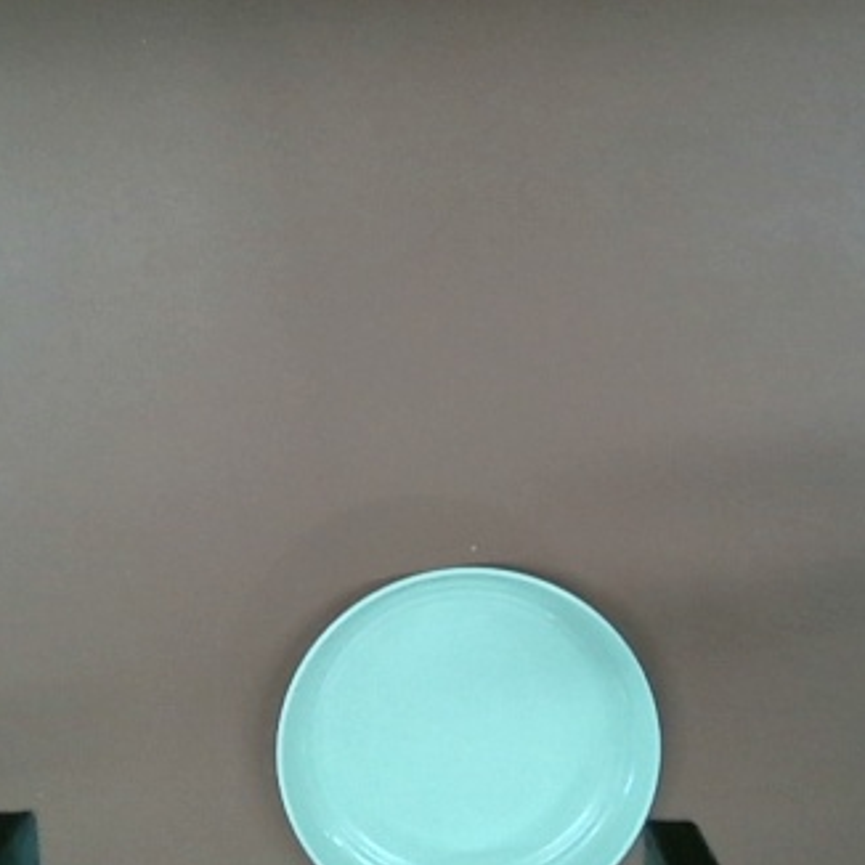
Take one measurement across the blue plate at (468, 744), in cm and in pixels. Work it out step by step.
Actual span ≈ 19.6 cm
Edges: (279, 750), (659, 750)
Span in pixels = 659 - 279 = 380 px
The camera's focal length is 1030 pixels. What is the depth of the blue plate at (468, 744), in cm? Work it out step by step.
Distance from the camera = focal length * actual span / span in pixels = 1030 * 19.6 / 380 = 53.1 cm
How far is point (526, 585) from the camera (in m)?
0.522
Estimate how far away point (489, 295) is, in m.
0.521
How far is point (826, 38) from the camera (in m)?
0.507
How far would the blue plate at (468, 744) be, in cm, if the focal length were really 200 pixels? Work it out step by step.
Distance from the camera = focal length * actual span / span in pixels = 200 * 19.6 / 380 = 10.3 cm
